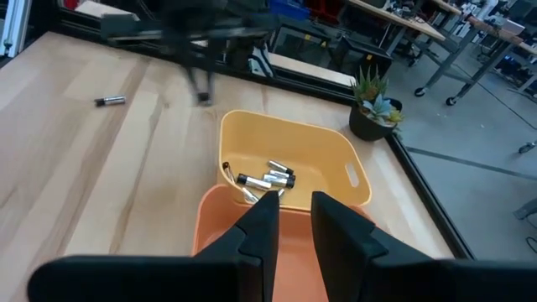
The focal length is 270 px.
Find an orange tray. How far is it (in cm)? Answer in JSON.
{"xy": [299, 285], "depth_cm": 30.9}
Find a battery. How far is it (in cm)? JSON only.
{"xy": [245, 179], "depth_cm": 38.9}
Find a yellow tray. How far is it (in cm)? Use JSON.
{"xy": [262, 137], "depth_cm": 41.6}
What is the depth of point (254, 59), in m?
0.618
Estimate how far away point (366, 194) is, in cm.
35.4
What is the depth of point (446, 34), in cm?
316.0
